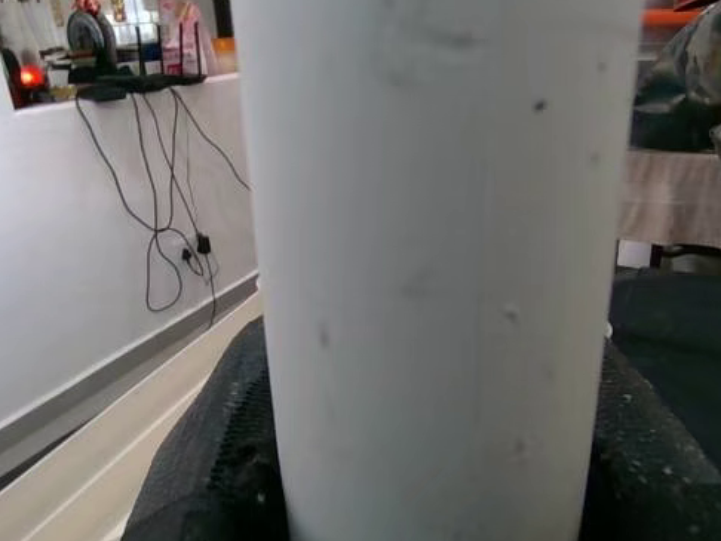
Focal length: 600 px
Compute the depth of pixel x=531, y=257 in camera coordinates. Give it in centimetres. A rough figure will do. approximately 6 cm
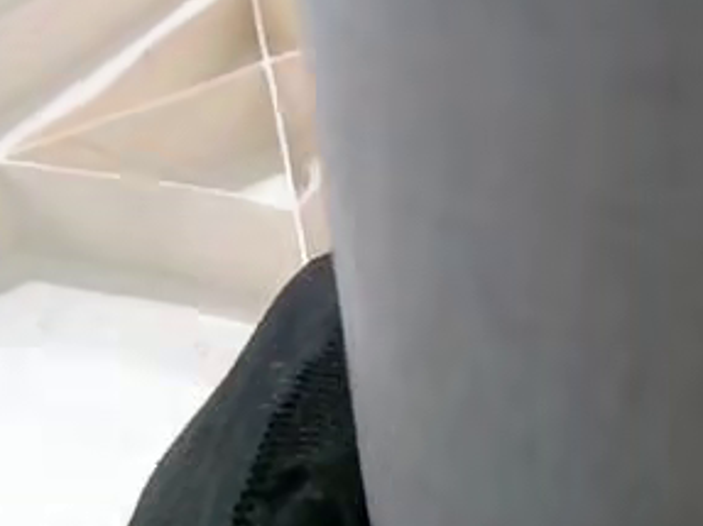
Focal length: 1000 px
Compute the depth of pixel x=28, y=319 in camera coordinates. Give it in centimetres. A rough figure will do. approximately 26 cm
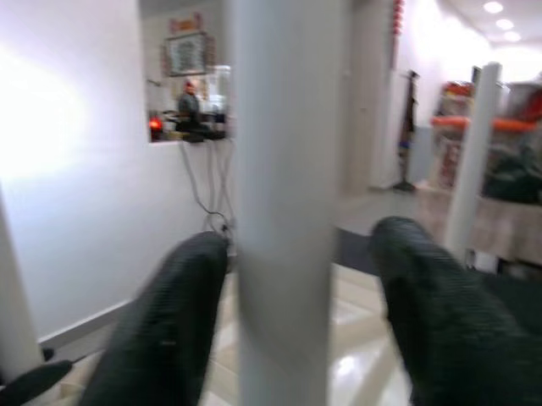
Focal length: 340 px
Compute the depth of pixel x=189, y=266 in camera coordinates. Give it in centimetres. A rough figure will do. approximately 8 cm
